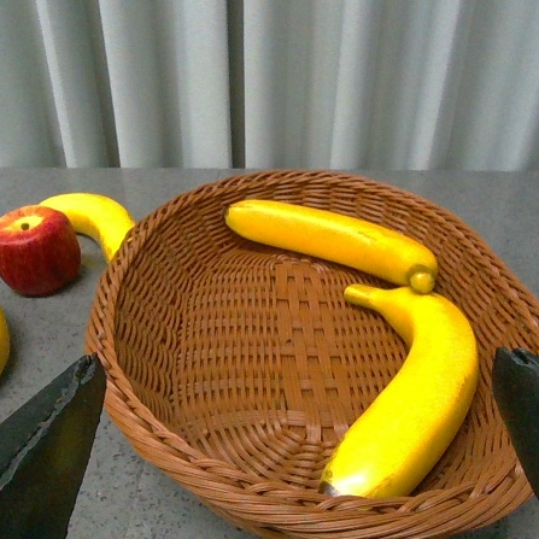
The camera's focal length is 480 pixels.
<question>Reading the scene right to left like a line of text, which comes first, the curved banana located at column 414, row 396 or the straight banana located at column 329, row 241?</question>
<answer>the curved banana</answer>
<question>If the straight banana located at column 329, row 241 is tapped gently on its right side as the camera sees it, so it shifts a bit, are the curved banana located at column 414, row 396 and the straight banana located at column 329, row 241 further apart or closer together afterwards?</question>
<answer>further apart</answer>
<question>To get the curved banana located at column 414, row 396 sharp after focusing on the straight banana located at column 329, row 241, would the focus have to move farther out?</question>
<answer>no</answer>
